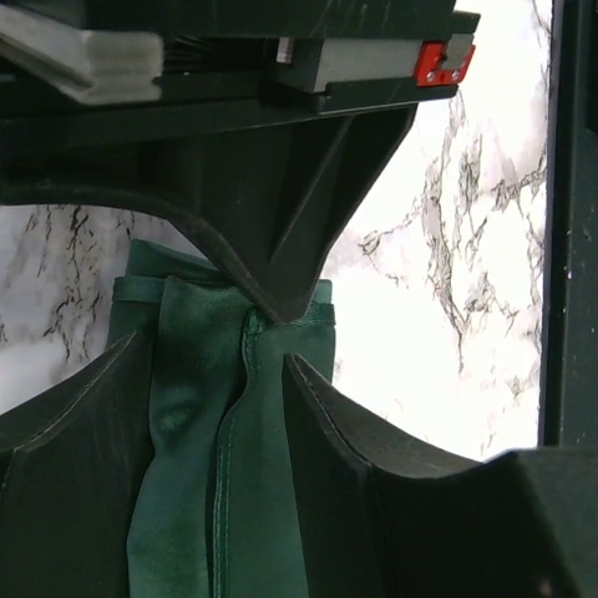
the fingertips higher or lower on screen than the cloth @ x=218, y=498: Higher.
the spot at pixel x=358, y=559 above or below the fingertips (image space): Below.
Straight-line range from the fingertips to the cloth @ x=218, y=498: 4.6 centimetres.
